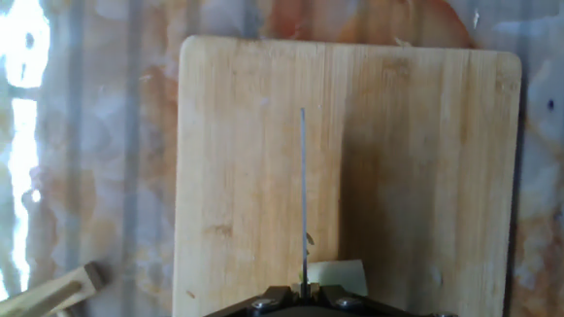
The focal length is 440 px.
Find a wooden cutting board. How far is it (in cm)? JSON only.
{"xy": [411, 107], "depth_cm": 30.5}
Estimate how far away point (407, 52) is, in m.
0.302
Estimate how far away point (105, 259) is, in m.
0.317
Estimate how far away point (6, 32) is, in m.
0.301
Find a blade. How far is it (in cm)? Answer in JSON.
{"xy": [303, 117], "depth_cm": 29.4}
